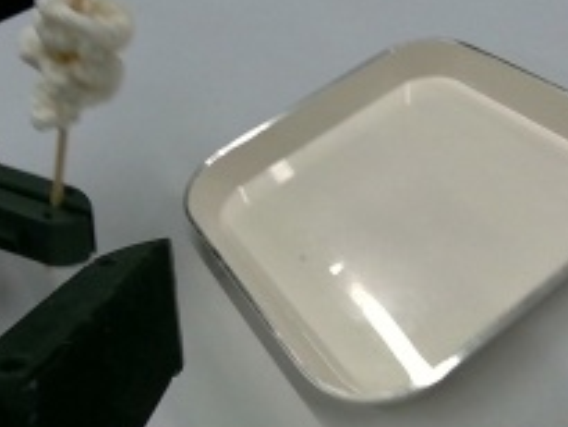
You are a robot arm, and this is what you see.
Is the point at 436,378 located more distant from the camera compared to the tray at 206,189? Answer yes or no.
no
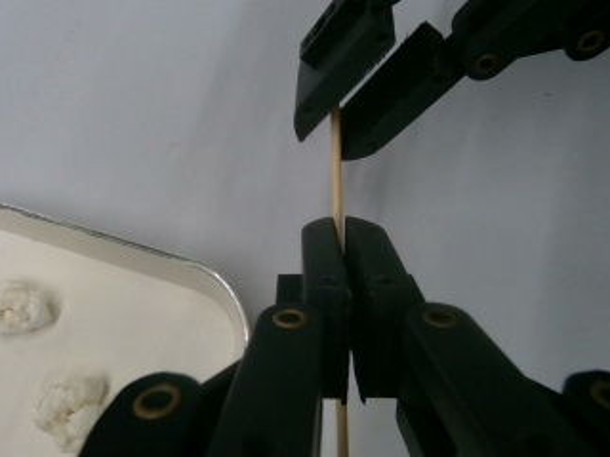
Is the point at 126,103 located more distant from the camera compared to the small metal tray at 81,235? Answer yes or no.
yes
